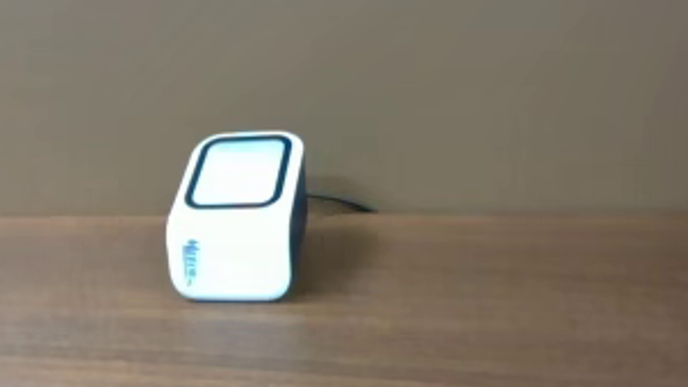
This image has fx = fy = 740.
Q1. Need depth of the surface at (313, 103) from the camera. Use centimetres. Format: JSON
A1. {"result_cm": 61.8}

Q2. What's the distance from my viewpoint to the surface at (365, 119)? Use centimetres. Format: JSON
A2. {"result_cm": 61.7}

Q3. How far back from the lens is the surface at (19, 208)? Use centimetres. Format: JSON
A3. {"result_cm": 70.8}

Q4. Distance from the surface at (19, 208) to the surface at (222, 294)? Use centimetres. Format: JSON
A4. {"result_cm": 31.3}

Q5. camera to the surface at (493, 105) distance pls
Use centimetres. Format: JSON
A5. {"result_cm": 59.7}

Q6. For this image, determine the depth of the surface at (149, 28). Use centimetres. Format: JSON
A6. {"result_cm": 61.3}

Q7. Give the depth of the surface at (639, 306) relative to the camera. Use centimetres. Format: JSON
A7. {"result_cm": 47.7}

